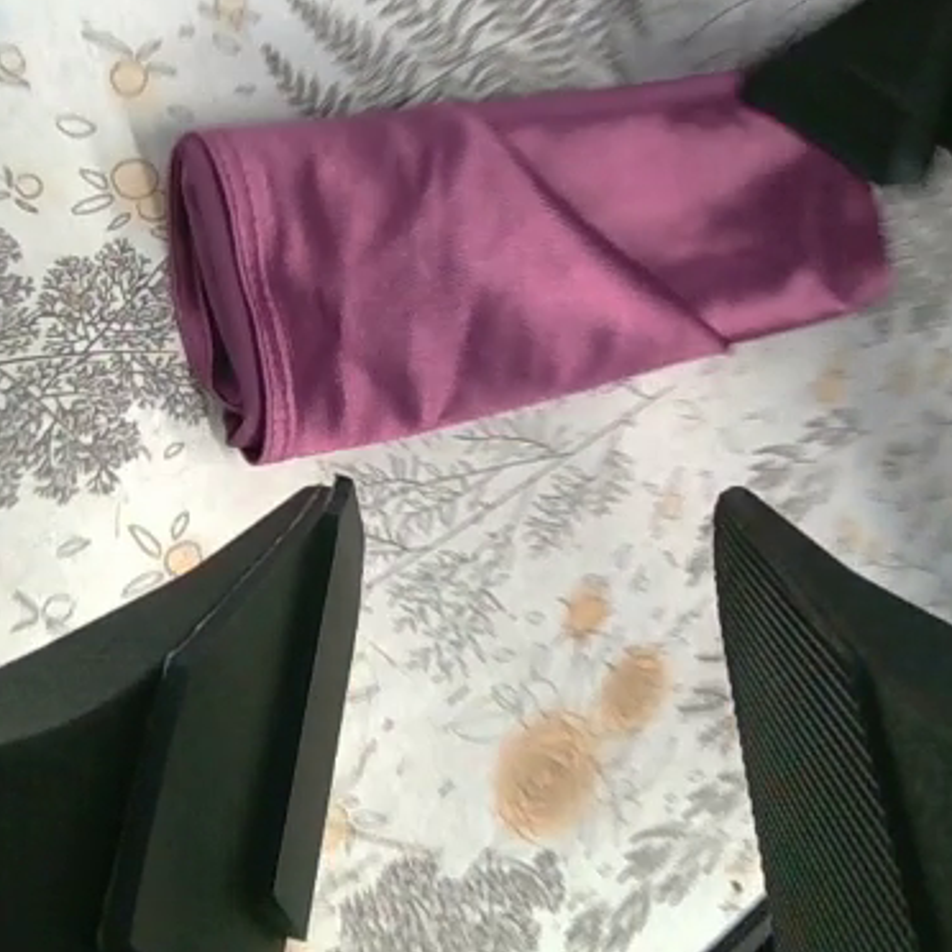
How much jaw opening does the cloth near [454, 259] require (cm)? Around 8.7 cm
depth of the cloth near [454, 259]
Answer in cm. Around 30.4 cm
